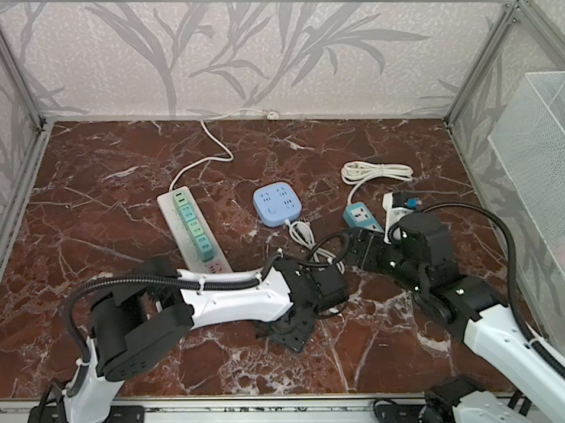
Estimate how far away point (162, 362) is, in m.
0.833
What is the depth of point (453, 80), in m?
1.198
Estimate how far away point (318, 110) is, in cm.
128.4
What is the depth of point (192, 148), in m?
1.187
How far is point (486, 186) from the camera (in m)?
1.150
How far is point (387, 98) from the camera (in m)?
1.259
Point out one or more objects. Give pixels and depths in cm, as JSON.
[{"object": "white power strip cable", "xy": [209, 160], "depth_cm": 114.6}, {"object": "coiled white teal-strip cable", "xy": [355, 172], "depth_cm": 109.9}]
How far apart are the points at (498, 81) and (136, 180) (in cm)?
94.8
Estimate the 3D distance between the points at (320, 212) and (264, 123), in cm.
32.7
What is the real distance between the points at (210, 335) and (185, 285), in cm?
40.6
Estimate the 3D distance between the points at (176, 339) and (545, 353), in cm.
42.1
